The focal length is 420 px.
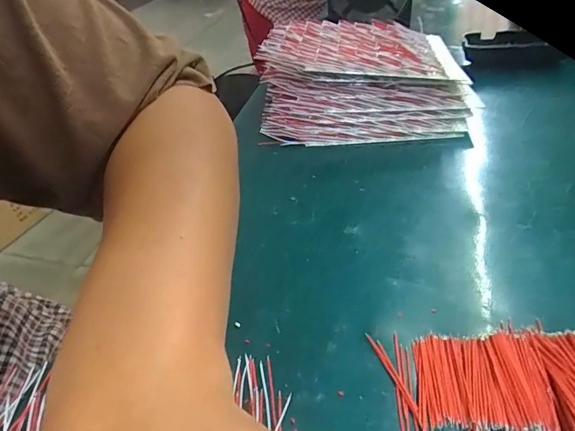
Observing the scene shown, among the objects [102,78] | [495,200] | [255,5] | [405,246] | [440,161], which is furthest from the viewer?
[255,5]

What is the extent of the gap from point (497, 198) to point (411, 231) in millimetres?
73

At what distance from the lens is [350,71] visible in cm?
36.9

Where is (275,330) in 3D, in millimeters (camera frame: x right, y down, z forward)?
(-6, 63, 232)

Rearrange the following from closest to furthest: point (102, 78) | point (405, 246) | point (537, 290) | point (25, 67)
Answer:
point (25, 67) → point (102, 78) → point (537, 290) → point (405, 246)

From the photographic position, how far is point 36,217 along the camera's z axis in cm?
141.7

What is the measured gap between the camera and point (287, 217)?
306 mm

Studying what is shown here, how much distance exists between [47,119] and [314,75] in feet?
0.773

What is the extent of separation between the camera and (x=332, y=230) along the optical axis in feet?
0.952

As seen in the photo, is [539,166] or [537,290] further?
[539,166]

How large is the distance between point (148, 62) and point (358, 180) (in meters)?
0.178

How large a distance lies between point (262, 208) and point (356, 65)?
15.9 cm

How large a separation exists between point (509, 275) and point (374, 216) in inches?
3.60

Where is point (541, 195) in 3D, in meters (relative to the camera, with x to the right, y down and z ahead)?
(0.183, -0.014, 0.302)

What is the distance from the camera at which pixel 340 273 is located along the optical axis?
0.263m

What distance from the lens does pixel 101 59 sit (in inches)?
8.02

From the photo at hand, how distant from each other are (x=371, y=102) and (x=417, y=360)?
0.787ft

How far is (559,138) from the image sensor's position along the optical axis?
13.93 inches

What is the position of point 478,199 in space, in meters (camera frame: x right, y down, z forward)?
(0.138, -0.012, 0.303)

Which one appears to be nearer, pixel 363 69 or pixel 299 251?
pixel 299 251

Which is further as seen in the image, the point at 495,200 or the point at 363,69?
the point at 363,69

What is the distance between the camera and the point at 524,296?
236mm

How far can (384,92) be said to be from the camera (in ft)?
1.234
